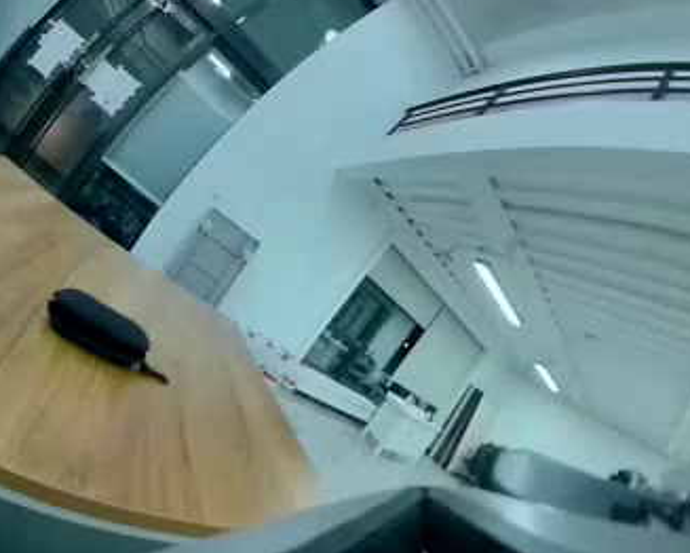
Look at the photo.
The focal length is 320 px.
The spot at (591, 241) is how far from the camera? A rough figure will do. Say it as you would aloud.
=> One hundred eighty-seven centimetres.
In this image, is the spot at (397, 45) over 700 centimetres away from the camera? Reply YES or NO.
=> NO.
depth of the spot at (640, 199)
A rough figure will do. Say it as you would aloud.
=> One hundred thirty-three centimetres.
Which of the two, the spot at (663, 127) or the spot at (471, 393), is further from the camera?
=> The spot at (471, 393).
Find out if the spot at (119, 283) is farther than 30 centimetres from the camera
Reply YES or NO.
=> YES.
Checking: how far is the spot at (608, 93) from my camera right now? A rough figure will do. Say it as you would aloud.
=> One hundred fifty-seven centimetres.
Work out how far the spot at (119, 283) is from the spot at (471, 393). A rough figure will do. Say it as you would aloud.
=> Five hundred seventy-three centimetres.
